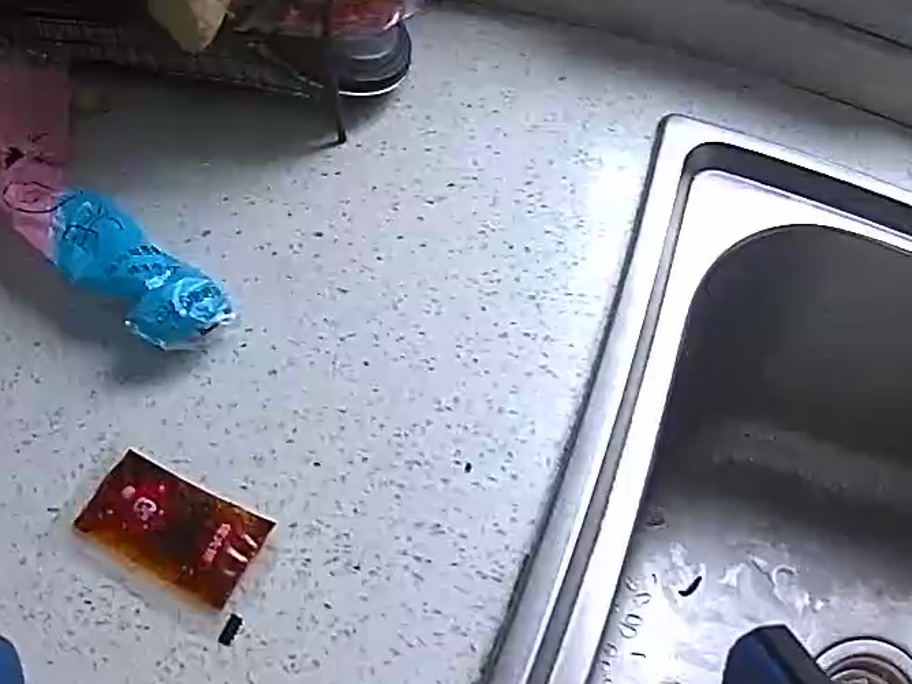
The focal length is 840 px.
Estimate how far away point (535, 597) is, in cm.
26.0
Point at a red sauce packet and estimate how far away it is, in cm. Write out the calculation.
Location: (176, 531)
Edge pixels: (146, 572), (196, 484)
Size in pixels = √((196 − 146)² + (572 − 484)²) = 101 px
Real size ≈ 3.5 cm
Distance from the camera = focal length × real size ÷ size in pixels = 840 × 3.5 ÷ 101 = 29.1 cm
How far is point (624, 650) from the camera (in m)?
0.432
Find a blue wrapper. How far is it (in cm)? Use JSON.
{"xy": [100, 247], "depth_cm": 32.5}
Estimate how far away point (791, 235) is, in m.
0.358
